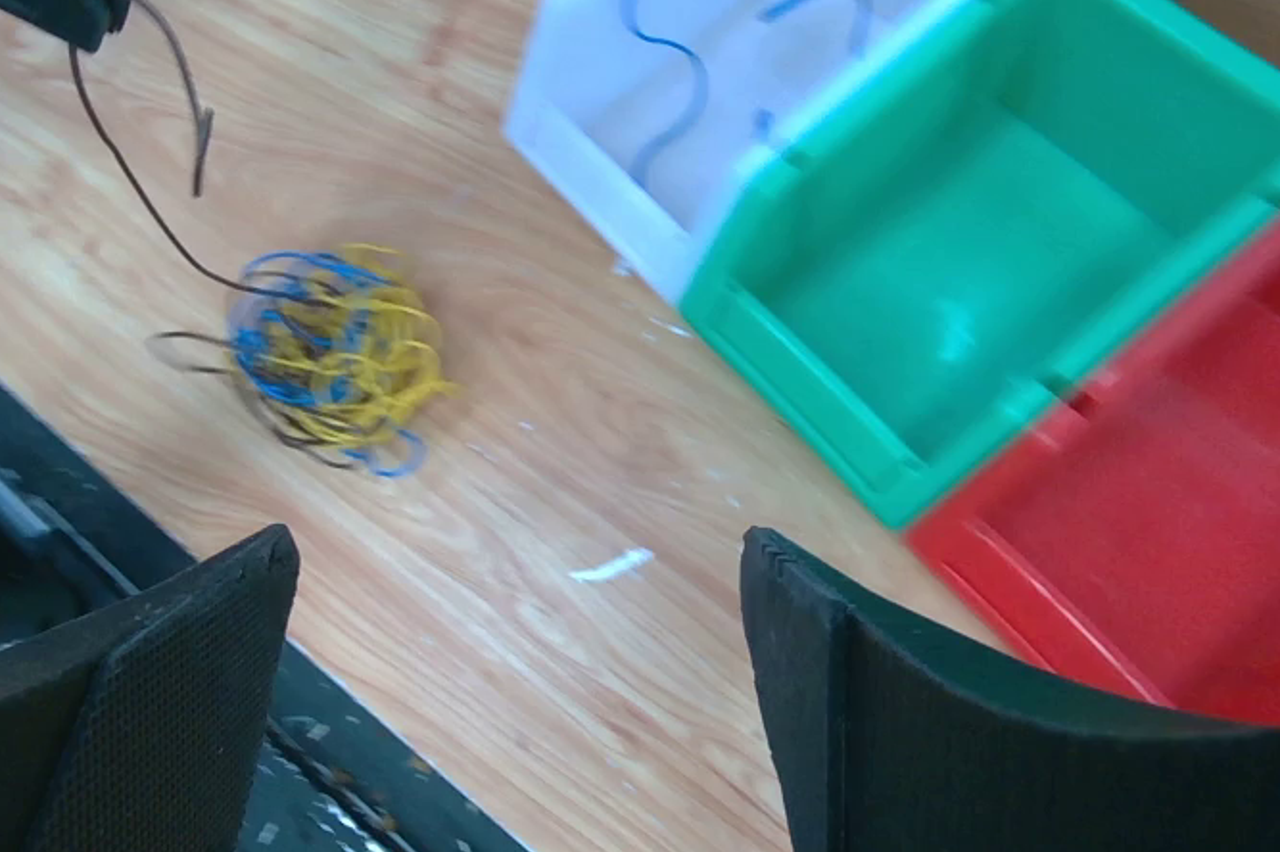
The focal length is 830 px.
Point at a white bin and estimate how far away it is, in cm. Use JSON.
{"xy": [789, 52], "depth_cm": 38.5}
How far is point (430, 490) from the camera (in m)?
0.371
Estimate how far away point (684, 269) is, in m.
0.325
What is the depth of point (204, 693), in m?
0.108
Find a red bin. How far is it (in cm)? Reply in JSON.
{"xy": [1156, 540], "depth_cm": 30.0}
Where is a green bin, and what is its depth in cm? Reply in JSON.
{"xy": [1042, 171], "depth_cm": 34.3}
